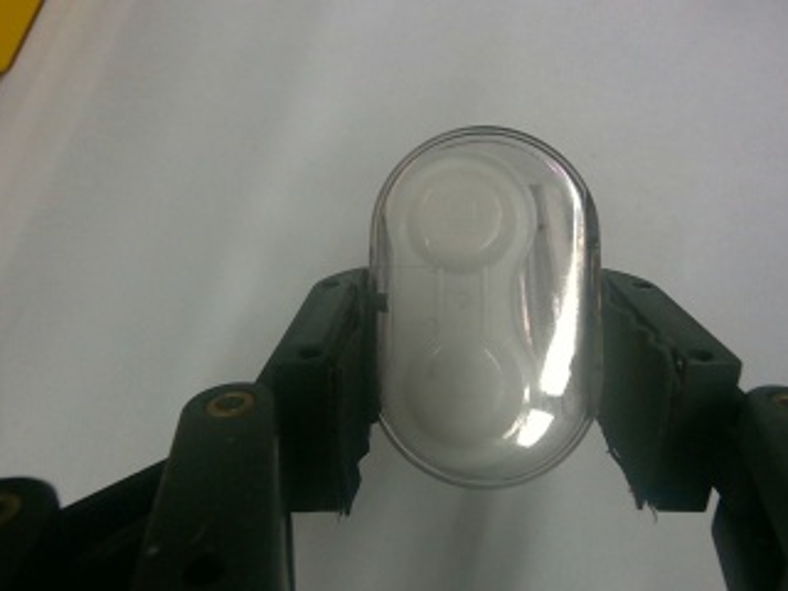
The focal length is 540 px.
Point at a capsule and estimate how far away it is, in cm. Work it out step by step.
Location: (483, 252)
Edge pixels: (485, 129), (485, 486)
Apparent span = 486 - 129 = 357 px
Real span ≈ 5.5 cm
Distance from the camera = focal length · real span / apparent span = 540 · 5.5 / 357 = 8.3 cm
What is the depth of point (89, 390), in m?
0.175
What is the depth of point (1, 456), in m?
0.173
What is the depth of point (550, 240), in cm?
8.3
